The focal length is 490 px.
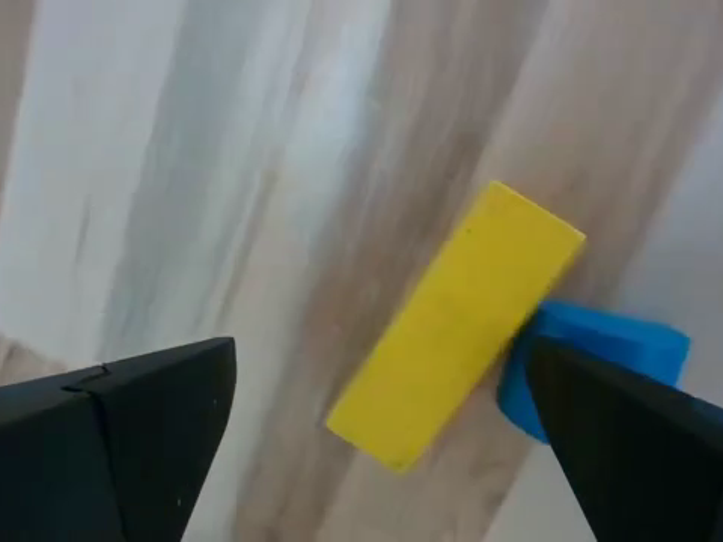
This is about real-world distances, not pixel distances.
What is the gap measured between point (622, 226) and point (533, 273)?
0.097 ft

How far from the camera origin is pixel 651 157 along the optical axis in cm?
12.1

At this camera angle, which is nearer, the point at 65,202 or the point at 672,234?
the point at 672,234

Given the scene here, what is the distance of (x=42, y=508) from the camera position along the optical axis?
1.87 inches

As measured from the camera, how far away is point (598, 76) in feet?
0.393

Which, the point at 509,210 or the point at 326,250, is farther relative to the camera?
the point at 326,250

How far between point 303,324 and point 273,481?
0.054 m

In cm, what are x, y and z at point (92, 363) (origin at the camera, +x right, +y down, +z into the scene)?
(-8.9, 3.1, 15.7)

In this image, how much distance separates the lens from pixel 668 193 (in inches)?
4.81

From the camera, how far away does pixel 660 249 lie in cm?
12.5

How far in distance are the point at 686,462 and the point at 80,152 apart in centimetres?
16.2

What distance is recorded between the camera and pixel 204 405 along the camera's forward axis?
8.5 centimetres

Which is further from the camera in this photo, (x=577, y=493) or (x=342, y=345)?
(x=342, y=345)

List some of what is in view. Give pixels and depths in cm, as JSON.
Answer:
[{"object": "blue block", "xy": [633, 345], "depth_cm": 11.1}, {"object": "yellow bar", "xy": [457, 325], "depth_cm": 12.1}]

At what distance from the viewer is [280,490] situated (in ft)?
0.505

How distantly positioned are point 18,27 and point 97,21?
0.088ft

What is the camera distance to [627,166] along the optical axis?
12.2cm

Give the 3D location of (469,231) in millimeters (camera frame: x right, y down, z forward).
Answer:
(25, -9, 117)
